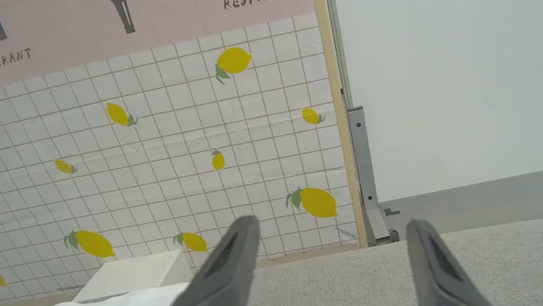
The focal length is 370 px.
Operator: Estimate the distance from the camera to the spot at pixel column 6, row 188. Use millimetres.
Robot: around 985 mm
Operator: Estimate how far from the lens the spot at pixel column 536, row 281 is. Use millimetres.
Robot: around 281 mm
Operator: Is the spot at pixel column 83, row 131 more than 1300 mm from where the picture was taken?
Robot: no
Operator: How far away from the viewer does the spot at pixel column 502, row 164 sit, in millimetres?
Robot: around 994 mm
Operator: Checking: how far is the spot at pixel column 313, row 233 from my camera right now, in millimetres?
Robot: around 923 mm
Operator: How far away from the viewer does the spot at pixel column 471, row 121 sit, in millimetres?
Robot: around 968 mm
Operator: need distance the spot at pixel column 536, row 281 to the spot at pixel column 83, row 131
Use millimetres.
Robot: around 915 mm
